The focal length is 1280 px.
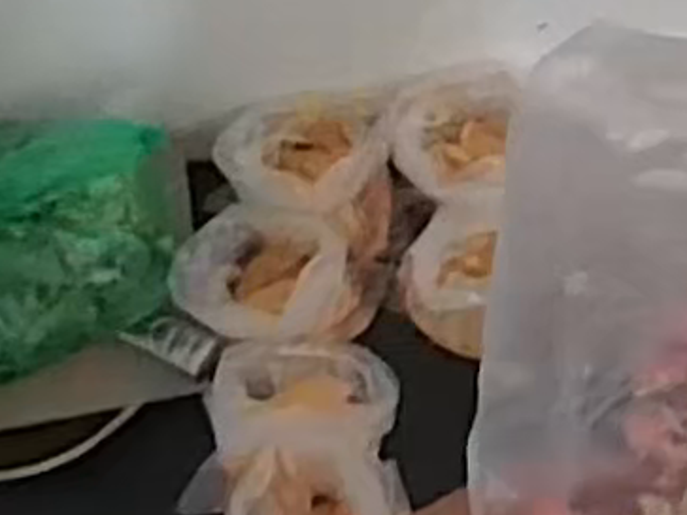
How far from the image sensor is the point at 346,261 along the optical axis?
78.8 cm

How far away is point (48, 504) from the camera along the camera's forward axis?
0.803 meters

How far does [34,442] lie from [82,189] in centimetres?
16.6

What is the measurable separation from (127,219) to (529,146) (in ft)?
1.565

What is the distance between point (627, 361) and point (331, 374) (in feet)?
1.443

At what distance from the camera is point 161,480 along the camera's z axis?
80.3 cm

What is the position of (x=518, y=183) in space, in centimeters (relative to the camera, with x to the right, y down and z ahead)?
(4.3, -1.8, 31.5)

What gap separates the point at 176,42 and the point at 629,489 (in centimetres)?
46.1

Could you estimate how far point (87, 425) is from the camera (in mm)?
810

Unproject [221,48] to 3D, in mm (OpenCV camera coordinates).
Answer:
(-67, -121, 766)

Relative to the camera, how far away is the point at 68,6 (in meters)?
0.738

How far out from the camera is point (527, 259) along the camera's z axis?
12.69 inches

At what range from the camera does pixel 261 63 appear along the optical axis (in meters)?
0.778

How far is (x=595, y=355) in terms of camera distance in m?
0.350

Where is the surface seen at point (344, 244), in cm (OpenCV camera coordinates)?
(0.3, -0.8, 78.8)

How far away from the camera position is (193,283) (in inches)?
31.21
